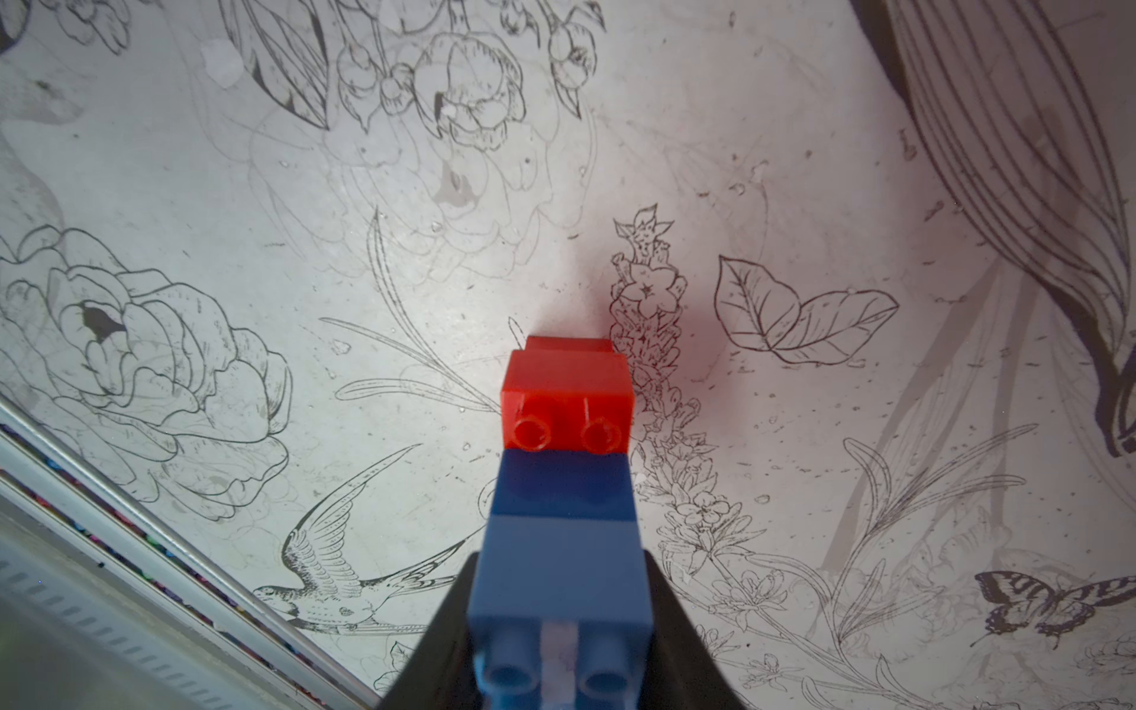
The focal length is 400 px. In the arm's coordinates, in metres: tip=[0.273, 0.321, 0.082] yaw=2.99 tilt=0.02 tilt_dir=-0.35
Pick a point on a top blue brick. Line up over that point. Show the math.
Top blue brick: pixel (550, 484)
Spot straight below the gripper: (561, 576)
Error right in the image ≈ -0.003 m
Error up in the image ≈ 0.022 m
Image right, in the arm's axes = (cos(yaw), sin(yaw)) = (cos(2.99), sin(2.99)) = (-0.989, 0.151)
Image up, in the arm's axes = (-sin(yaw), cos(yaw)) = (-0.151, -0.989)
Move = error right * image right + error up * image up = -0.003 * (-0.989, 0.151) + 0.022 * (-0.151, -0.989) = (0.000, -0.022) m
Target = tip + move = (0.273, 0.321) + (0.000, -0.022) = (0.273, 0.299) m
Distance to move = sqrt(0.000^2 + (-0.022)^2) = 0.022 m
Lined up already (within 0.02 m)? 0.022 >= 0.02, so no
